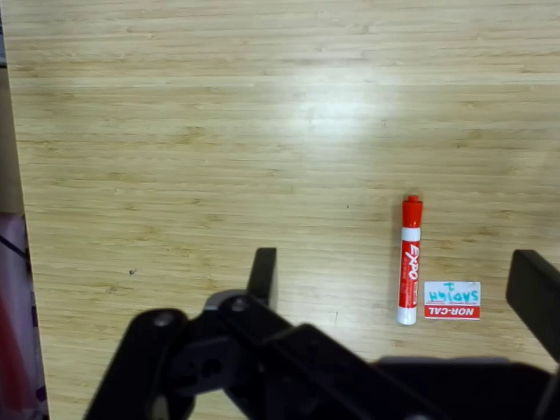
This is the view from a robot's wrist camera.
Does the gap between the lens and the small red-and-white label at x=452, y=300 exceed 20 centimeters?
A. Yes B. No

A

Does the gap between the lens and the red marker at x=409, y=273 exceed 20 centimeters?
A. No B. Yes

B

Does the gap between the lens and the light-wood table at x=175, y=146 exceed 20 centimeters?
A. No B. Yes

B

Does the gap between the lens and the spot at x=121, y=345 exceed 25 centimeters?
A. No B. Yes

A

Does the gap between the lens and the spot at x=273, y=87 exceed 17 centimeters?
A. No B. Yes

B

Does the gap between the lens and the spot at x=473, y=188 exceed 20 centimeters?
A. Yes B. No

A

